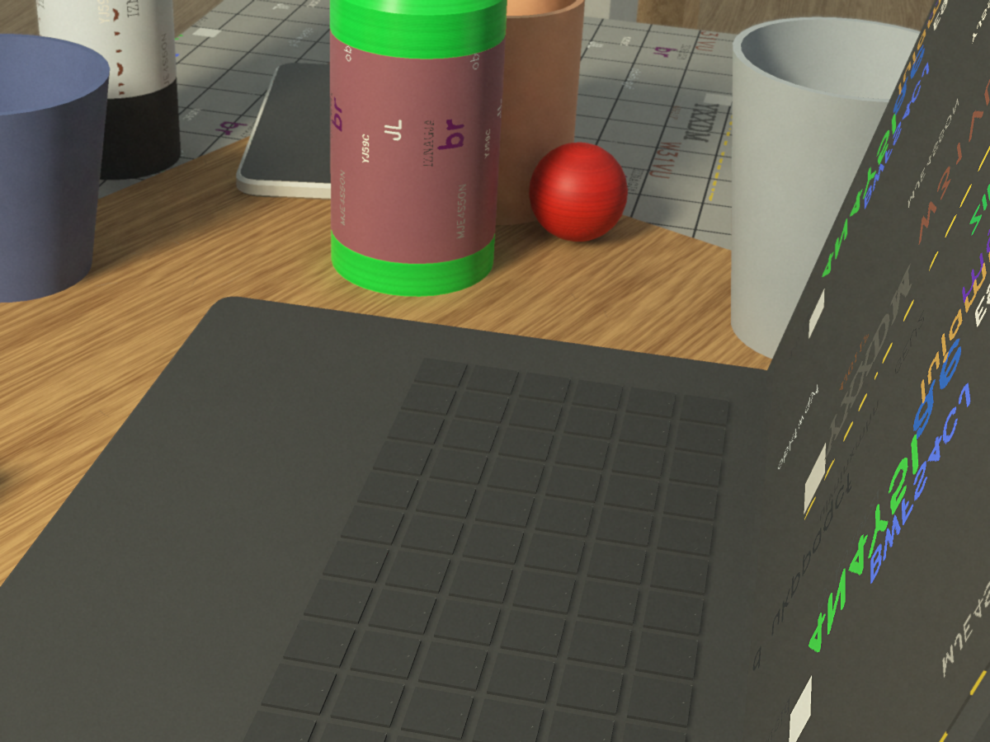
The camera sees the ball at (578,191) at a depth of 0.664 m.
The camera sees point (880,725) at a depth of 0.289 m.
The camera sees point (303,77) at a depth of 0.826 m.
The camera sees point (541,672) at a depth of 0.430 m.
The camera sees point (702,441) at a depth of 0.534 m.
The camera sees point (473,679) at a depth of 0.426 m.
